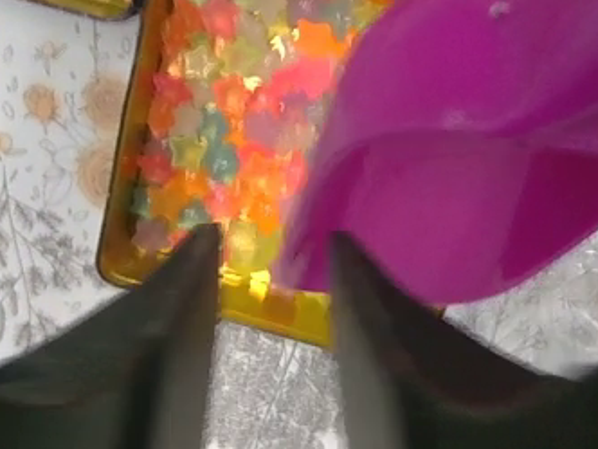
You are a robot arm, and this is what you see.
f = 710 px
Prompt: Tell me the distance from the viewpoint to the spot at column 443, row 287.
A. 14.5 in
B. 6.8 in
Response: B

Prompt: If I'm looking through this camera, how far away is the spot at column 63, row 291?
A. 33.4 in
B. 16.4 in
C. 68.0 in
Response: B

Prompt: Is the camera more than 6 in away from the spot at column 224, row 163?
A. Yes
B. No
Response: A

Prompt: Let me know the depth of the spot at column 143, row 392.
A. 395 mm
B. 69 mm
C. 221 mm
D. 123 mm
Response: B

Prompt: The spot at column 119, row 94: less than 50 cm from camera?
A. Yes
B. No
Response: A

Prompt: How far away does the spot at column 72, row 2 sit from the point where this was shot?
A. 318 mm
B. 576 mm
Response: A

